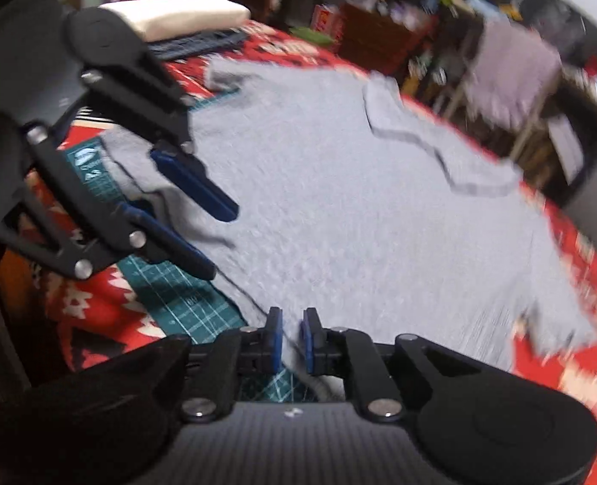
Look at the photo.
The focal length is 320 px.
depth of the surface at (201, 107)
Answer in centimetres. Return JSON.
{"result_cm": 30.0}

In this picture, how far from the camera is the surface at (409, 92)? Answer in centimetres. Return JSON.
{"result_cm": 153.1}

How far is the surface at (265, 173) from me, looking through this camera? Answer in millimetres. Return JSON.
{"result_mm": 257}

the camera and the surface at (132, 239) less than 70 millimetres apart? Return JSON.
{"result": false}

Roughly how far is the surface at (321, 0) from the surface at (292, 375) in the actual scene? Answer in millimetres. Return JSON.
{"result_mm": 2543}

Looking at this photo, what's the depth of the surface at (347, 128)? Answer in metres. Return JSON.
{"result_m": 0.339}

